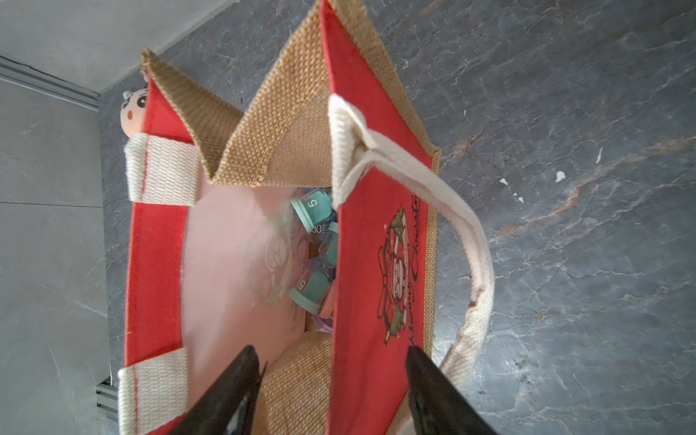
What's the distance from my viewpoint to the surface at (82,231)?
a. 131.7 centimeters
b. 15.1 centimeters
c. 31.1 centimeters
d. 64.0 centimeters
d. 64.0 centimeters
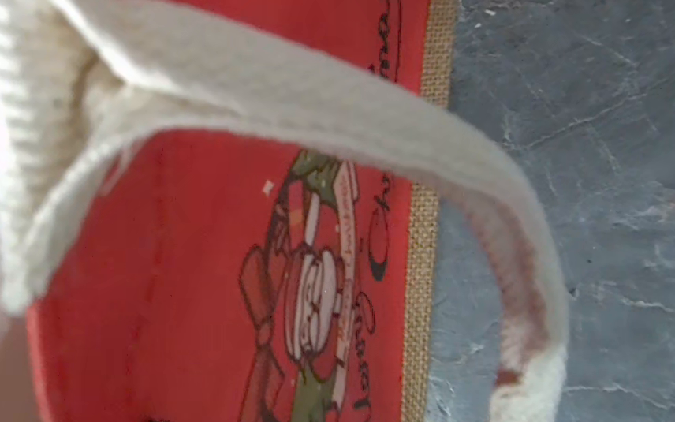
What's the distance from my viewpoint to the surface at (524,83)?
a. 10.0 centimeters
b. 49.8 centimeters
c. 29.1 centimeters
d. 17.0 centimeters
c. 29.1 centimeters
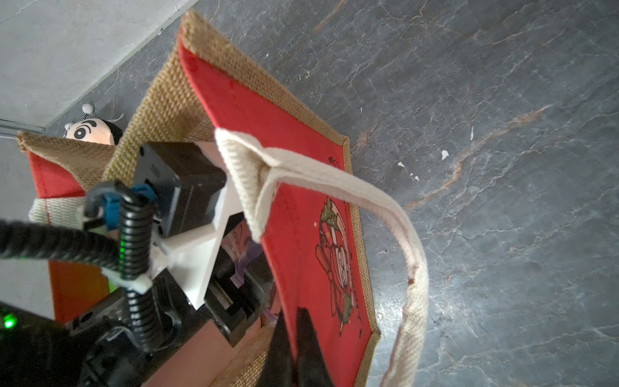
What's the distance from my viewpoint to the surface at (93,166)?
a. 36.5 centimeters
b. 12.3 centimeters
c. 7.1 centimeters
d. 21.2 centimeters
b. 12.3 centimeters
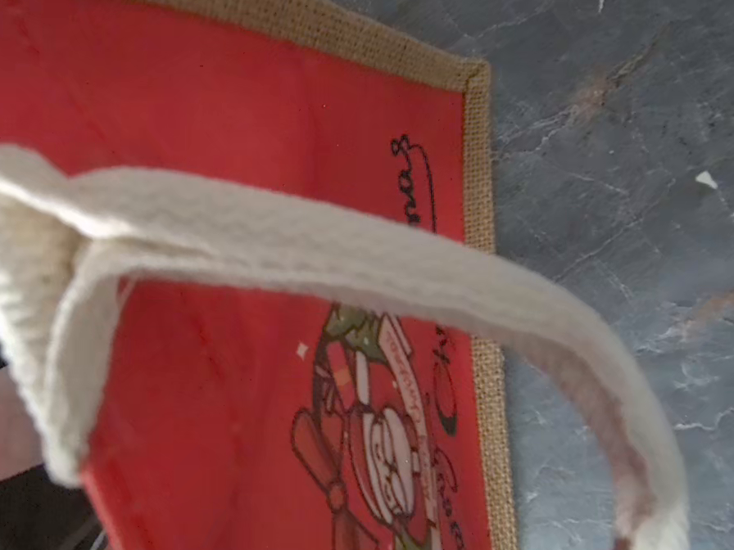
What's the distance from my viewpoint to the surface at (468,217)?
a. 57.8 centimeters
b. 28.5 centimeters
b. 28.5 centimeters
